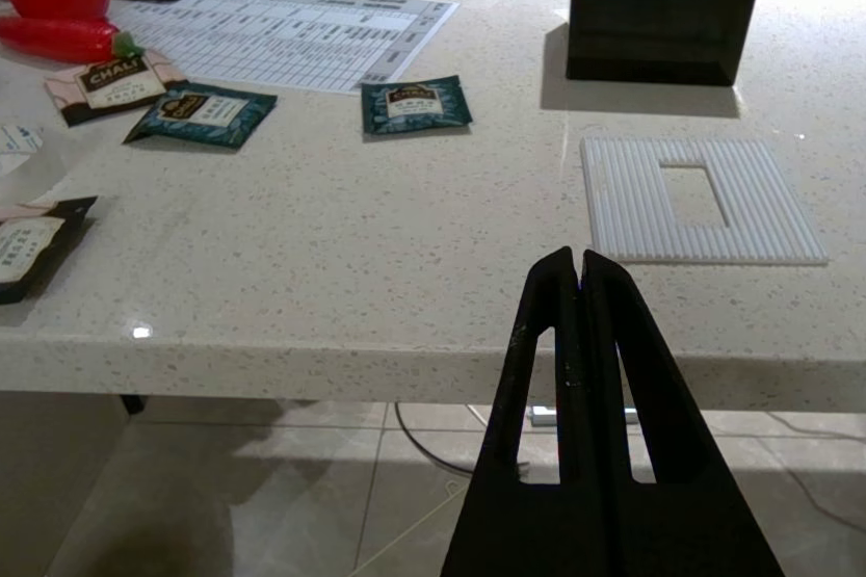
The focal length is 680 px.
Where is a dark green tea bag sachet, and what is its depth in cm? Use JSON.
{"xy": [405, 106], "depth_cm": 48.5}
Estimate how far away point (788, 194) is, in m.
0.42
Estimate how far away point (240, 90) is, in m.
0.50
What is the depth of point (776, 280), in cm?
36.0
